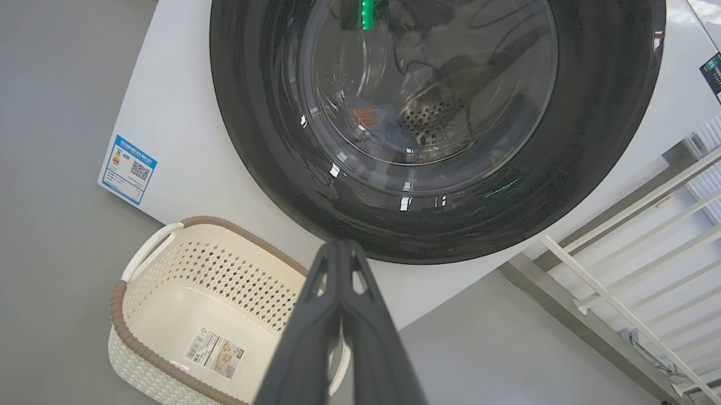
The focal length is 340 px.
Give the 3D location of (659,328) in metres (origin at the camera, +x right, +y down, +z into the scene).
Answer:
(1.181, 0.502, 1.328)

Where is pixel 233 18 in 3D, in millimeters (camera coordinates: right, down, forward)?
(-133, -192, 334)

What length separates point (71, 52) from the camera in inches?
25.77

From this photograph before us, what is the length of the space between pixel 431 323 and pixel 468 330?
6.57 inches

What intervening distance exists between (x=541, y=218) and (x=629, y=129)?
132mm

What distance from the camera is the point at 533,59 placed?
0.366 m

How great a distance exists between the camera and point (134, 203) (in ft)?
1.723

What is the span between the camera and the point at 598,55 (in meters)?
0.326

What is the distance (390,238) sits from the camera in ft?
1.516

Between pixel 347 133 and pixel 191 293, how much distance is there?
1.159ft

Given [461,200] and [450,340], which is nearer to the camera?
[461,200]

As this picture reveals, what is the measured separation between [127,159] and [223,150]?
159 mm

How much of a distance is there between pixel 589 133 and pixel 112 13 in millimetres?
1089

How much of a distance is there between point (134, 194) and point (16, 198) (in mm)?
148

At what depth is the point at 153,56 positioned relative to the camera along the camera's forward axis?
1.296 feet

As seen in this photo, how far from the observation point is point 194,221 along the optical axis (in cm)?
46.3

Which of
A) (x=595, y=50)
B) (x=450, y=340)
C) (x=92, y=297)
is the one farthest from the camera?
(x=450, y=340)

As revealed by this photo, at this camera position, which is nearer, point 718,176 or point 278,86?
point 278,86

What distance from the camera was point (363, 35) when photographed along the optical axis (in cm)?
39.8

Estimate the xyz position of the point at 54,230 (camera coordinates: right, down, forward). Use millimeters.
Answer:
(-436, 40, 448)

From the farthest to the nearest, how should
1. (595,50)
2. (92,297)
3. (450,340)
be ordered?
(450,340)
(92,297)
(595,50)

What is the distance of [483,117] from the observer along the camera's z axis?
427 millimetres

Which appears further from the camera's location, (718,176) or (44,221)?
(718,176)
